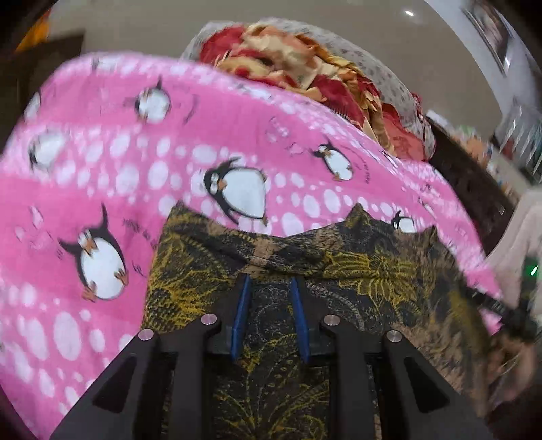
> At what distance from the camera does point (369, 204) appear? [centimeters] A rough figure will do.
Roughly 19 centimeters from the viewpoint.
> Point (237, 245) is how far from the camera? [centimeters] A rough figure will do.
Point (237, 245) sits about 12 centimeters away.
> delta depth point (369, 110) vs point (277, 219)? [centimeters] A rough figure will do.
48 centimeters more distance.
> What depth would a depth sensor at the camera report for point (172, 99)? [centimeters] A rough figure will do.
Depth: 14 centimeters.
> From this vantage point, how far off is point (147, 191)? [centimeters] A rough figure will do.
Looks like 12 centimeters.
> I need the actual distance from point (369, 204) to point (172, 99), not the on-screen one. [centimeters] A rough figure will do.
Looks like 21 centimeters.
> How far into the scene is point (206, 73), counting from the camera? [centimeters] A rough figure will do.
Around 17 centimeters.
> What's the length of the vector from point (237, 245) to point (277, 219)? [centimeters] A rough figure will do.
About 5 centimeters, straight-line.
